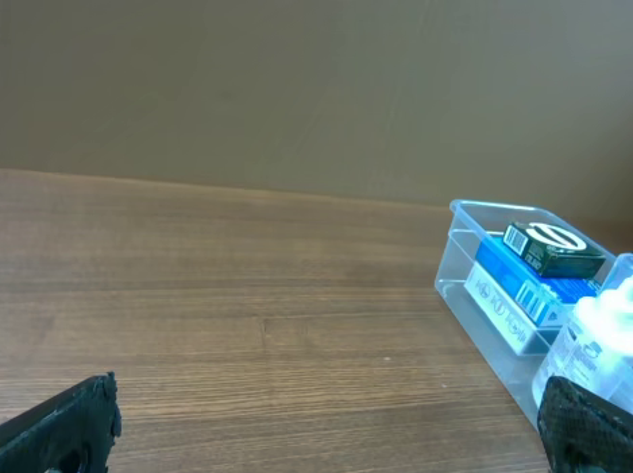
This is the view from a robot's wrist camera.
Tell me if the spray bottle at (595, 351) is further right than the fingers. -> yes
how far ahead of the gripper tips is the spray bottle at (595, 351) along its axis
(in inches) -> 6.4 in
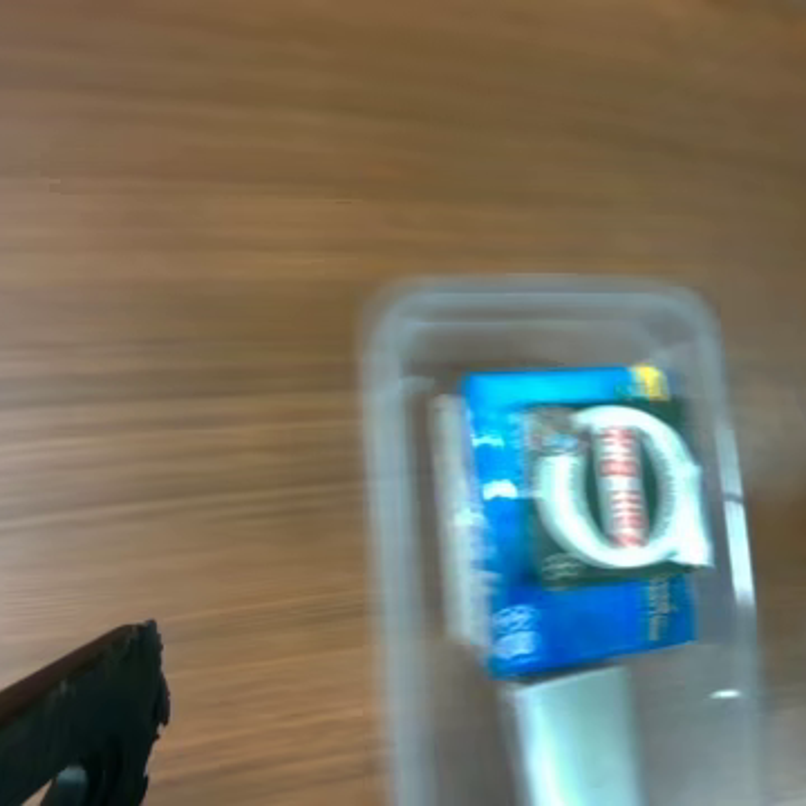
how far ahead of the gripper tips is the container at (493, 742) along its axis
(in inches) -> 6.2 in
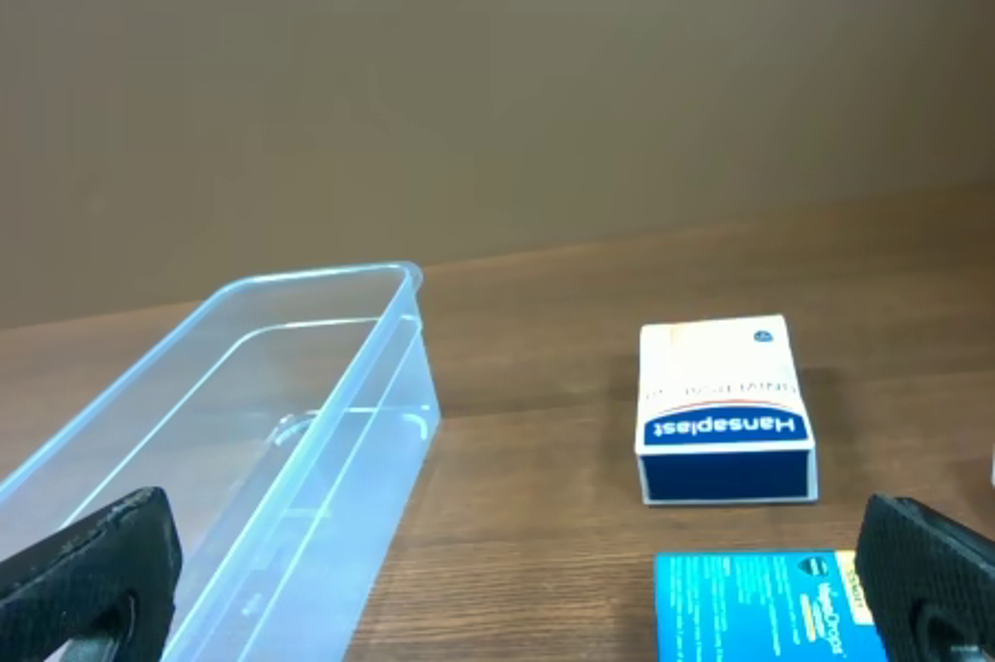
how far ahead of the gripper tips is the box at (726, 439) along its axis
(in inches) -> 7.4 in
